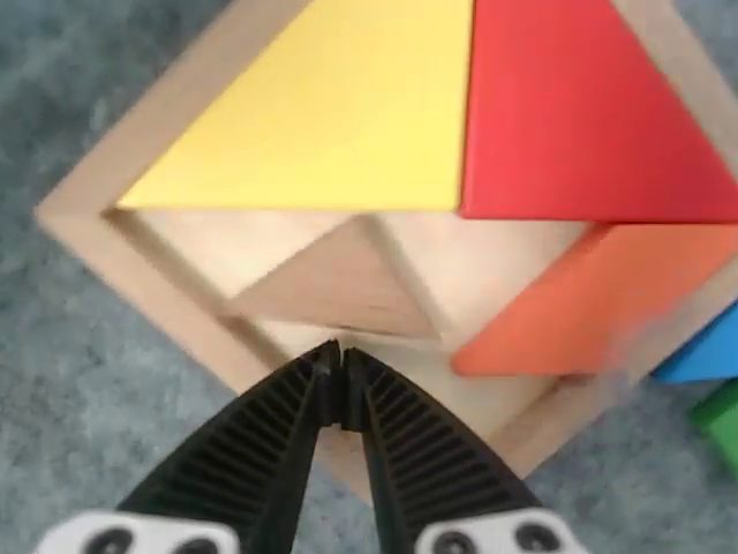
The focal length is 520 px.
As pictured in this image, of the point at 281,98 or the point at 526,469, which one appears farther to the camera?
the point at 526,469

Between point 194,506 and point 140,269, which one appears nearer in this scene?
point 194,506

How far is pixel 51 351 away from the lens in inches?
4.64

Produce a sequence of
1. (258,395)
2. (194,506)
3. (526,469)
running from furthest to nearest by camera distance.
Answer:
(526,469)
(258,395)
(194,506)

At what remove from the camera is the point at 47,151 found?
0.353ft

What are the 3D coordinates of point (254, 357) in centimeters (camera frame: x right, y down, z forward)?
(-2.9, 1.8, 11.8)

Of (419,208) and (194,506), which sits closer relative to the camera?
(194,506)

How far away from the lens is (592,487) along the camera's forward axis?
140 millimetres

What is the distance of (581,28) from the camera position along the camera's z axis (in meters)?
0.103

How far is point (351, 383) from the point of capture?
0.110m

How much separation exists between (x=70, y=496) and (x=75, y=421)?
0.020 metres

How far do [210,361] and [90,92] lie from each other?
60mm

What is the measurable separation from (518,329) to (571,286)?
0.015 metres

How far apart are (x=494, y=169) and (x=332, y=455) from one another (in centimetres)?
7.5

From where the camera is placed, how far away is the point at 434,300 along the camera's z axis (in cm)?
12.1

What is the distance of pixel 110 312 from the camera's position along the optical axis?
117 mm

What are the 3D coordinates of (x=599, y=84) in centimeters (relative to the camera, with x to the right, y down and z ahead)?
(4.4, -3.9, 10.6)

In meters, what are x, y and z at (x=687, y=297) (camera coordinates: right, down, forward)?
(0.070, 0.005, 0.120)

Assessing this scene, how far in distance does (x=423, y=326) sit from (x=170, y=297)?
5.5cm

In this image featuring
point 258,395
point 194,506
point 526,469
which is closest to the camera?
point 194,506

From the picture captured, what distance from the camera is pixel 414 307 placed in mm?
115

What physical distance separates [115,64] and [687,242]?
12.7cm

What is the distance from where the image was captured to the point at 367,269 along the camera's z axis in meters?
0.114
